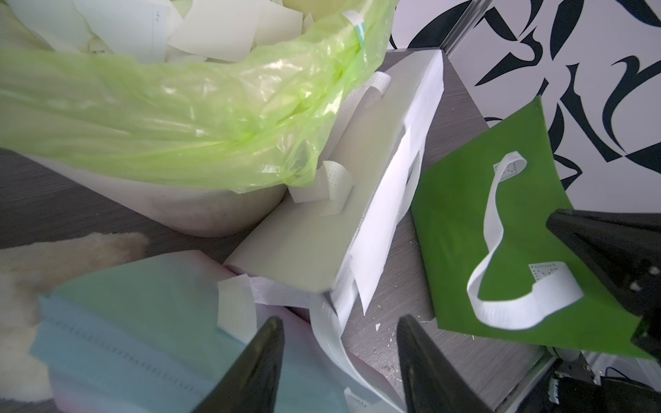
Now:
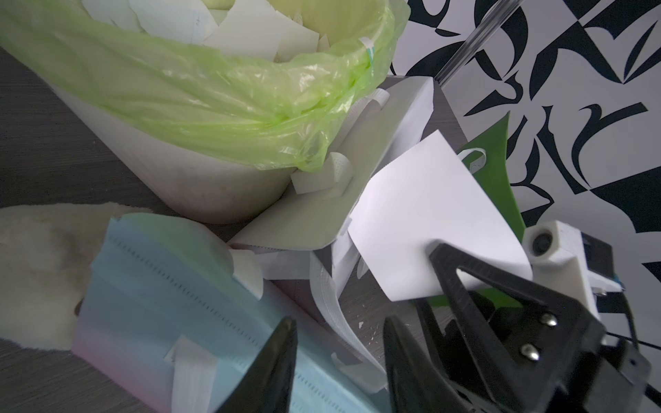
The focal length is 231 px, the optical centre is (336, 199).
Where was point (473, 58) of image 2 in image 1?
[483, 18]
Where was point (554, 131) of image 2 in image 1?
[581, 93]
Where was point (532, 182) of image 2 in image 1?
[556, 152]
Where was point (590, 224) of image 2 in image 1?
[627, 194]
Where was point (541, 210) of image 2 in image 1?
[567, 182]
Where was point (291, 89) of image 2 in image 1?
[250, 99]
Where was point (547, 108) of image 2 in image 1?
[573, 67]
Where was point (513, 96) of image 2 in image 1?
[531, 57]
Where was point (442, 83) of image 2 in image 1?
[449, 51]
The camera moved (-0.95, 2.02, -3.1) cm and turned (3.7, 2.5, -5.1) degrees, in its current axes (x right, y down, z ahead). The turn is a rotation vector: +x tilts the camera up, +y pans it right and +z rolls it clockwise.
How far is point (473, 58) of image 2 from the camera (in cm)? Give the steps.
Same point in image 1: (483, 18)
Lens distortion: small, but non-square pixels can throw off triangulation
Estimated depth ~ 71.6 cm
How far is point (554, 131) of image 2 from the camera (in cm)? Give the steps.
Same point in image 1: (581, 93)
Lens distortion: small, but non-square pixels can throw off triangulation
Estimated depth ~ 57.8 cm
